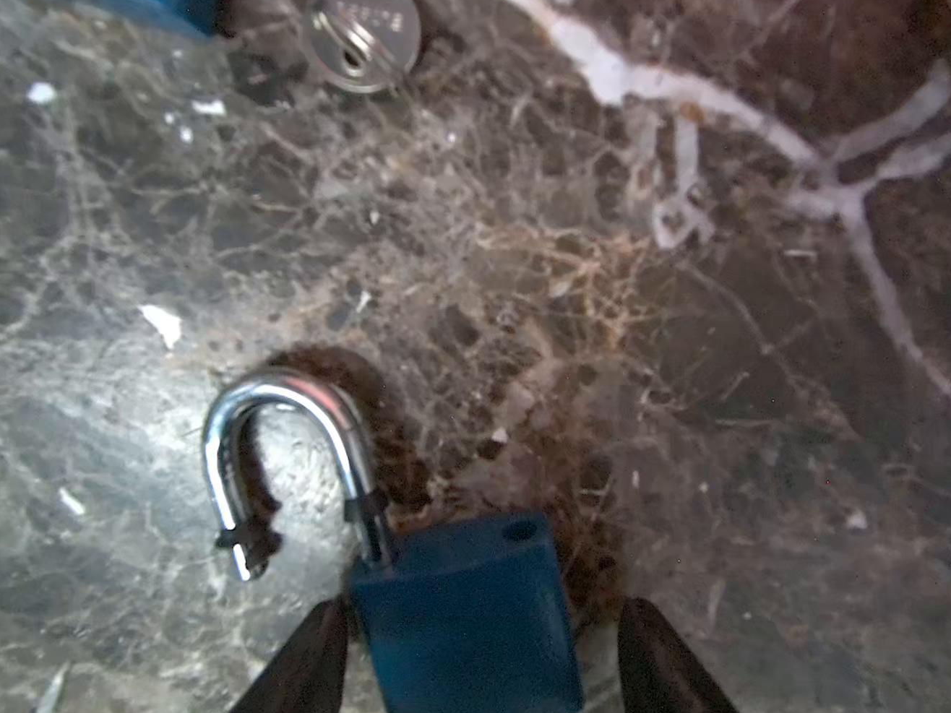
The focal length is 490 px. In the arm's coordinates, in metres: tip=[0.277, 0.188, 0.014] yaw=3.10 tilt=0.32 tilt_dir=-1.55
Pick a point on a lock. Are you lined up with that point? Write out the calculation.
Lock: at (457, 599)
Going straight down, the gripper lands at: (473, 625)
Gap right in the picture ~ -0.002 m
Gap up in the picture ~ 0.010 m
Picture right, in the arm's axes = (cos(yaw), sin(yaw)) = (cos(3.10), sin(3.10)) = (-0.999, 0.042)
Picture up, in the arm's axes = (-sin(yaw), cos(yaw)) = (-0.042, -0.999)
Move = gap right * picture right + gap up * picture up = -0.002 * (-0.999, 0.042) + 0.010 * (-0.042, -0.999) = (0.002, -0.010) m
Target = tip + move = (0.277, 0.188) + (0.002, -0.010) = (0.279, 0.178) m
Distance to move = sqrt(0.002**2 + (-0.010)**2) = 0.010 m
Lined up (within 0.02 m)? 0.010 < 0.02, so yes
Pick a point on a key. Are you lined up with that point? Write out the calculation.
Key: at (361, 24)
Going straight down, the gripper lands at: (473, 625)
Gap right in the picture ~ -0.017 m
Gap up in the picture ~ 0.100 m
Picture right, in the arm's axes = (cos(yaw), sin(yaw)) = (cos(3.10), sin(3.10)) = (-0.999, 0.042)
Picture up, in the arm's axes = (-sin(yaw), cos(yaw)) = (-0.042, -0.999)
Move = gap right * picture right + gap up * picture up = -0.017 * (-0.999, 0.042) + 0.100 * (-0.042, -0.999) = (0.013, -0.101) m
Target = tip + move = (0.277, 0.188) + (0.013, -0.101) = (0.290, 0.087) m
Distance to move = sqrt(0.013**2 + (-0.101)**2) = 0.102 m
Lined up (within 0.02 m)? 0.102 >= 0.02, so no
